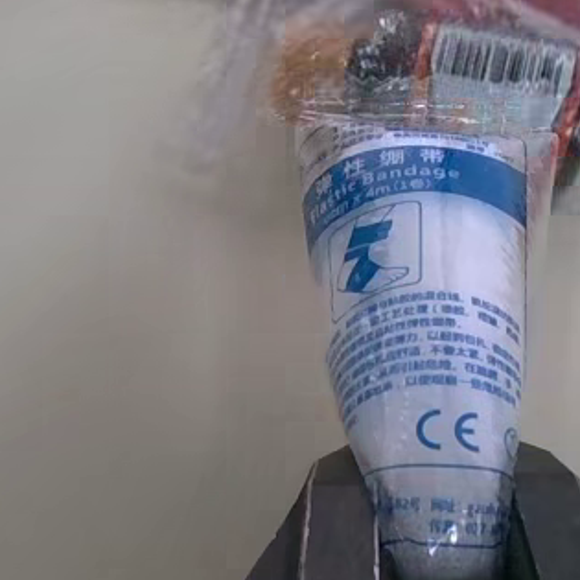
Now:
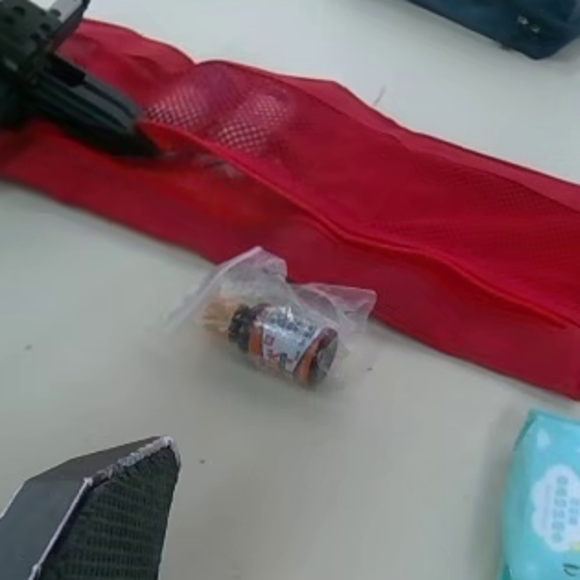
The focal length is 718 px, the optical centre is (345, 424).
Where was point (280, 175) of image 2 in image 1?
out of view
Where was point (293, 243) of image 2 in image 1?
out of view
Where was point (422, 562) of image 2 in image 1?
out of view
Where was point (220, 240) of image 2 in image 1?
out of view
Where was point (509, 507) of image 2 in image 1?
out of view
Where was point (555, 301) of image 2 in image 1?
out of view
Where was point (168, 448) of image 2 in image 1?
on the gripper
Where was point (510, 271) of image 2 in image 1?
out of view
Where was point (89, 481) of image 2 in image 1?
on the gripper
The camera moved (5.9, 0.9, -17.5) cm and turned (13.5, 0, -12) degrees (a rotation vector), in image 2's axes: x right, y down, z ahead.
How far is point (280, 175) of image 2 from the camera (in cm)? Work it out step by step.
Match in image 1: out of view, so can't triangulate
Estimated depth ≈ 41.1 cm
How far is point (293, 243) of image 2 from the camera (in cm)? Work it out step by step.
Match in image 1: out of view, so can't triangulate
Estimated depth ≈ 37.6 cm
